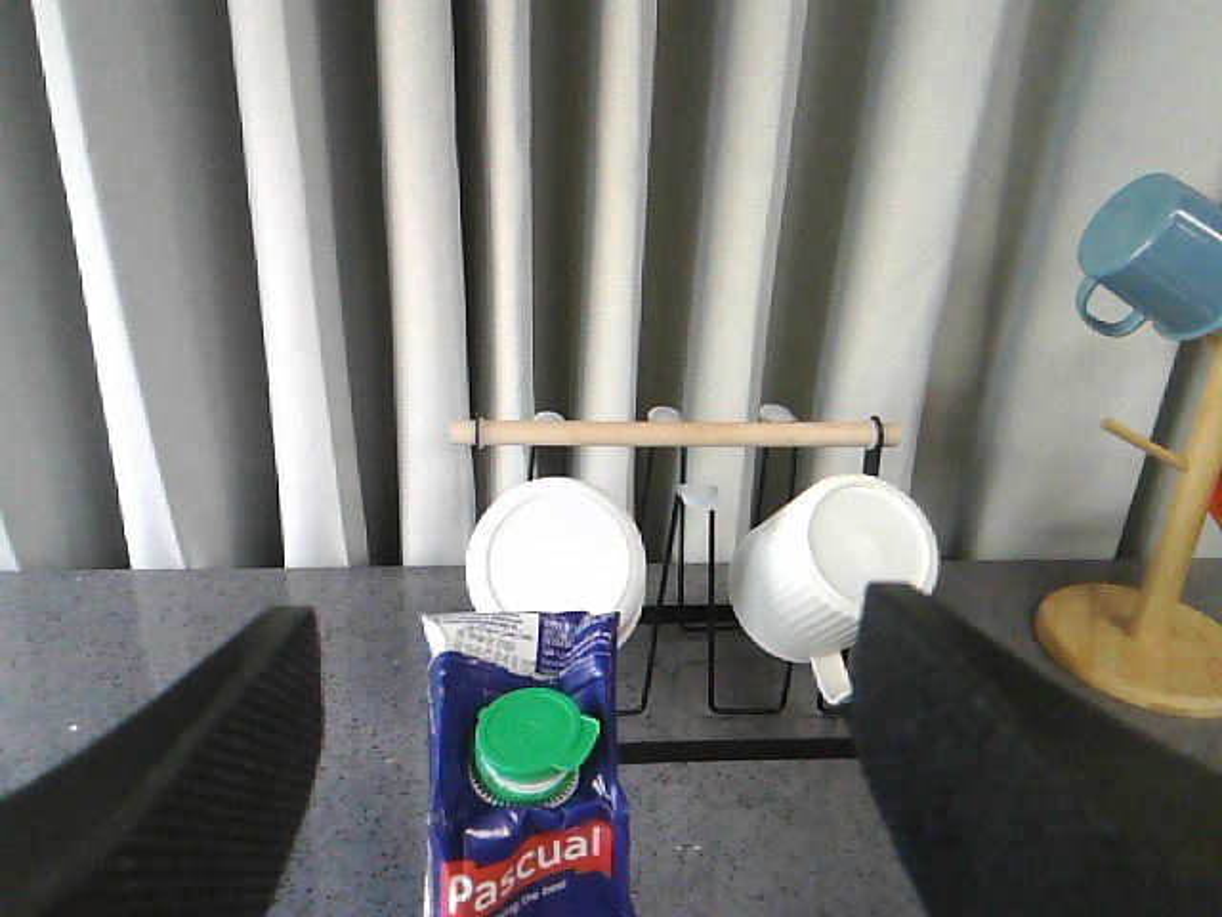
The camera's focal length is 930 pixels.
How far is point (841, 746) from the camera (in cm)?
52.2
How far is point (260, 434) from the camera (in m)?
0.67
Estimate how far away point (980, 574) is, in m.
0.71
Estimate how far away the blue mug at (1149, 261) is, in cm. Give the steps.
Physical span ≈ 8.0 cm
Edges: (1149, 174), (1149, 319)
Span in pixels = 319 - 174 = 145 px
Distance = focal length × physical span / span in pixels = 930 × 8.0 / 145 = 51.3 cm
